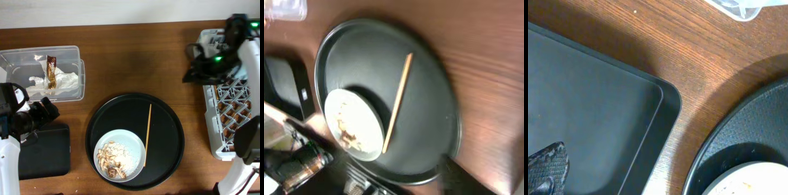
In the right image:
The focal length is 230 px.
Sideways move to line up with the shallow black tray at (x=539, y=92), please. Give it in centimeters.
14.0 centimeters left
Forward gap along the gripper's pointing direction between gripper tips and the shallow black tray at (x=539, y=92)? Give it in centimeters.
12.5 centimeters
